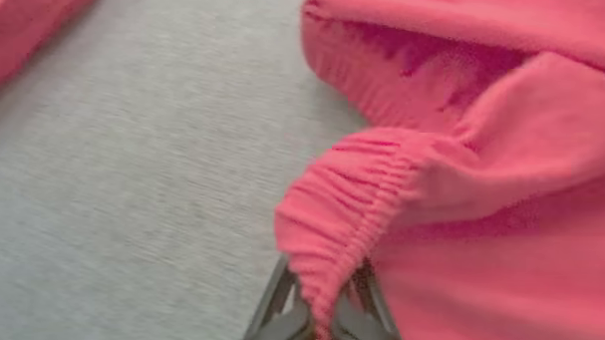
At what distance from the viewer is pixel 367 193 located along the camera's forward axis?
100 millimetres

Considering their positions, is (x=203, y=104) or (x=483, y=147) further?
(x=203, y=104)

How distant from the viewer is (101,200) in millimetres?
171

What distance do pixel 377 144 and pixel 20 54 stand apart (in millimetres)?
202

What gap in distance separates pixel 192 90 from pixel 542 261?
14.4cm

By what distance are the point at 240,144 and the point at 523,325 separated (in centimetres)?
10.8

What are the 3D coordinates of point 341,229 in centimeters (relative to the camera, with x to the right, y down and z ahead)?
(0.8, 1.2, 9.7)

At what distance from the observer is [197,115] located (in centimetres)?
18.9

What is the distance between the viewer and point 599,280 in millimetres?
106

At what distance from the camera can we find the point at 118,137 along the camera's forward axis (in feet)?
0.625

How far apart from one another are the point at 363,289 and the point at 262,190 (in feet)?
0.243

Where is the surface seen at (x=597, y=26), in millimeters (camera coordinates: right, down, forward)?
(76, -37, 126)

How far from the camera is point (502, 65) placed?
13.8 cm

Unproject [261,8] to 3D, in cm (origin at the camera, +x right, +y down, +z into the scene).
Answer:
(-1.9, -7.4, 23.5)

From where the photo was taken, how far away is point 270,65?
20.1cm

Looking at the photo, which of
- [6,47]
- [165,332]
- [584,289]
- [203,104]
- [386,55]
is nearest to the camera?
[584,289]

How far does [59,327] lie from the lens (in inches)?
5.62

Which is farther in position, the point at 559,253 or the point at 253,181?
the point at 253,181

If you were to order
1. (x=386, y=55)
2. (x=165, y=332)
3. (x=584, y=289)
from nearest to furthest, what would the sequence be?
(x=584, y=289) → (x=165, y=332) → (x=386, y=55)

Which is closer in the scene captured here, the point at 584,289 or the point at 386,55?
the point at 584,289

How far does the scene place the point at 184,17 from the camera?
9.63 inches

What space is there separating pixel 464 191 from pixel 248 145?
0.276 feet

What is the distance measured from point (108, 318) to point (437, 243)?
0.095 metres
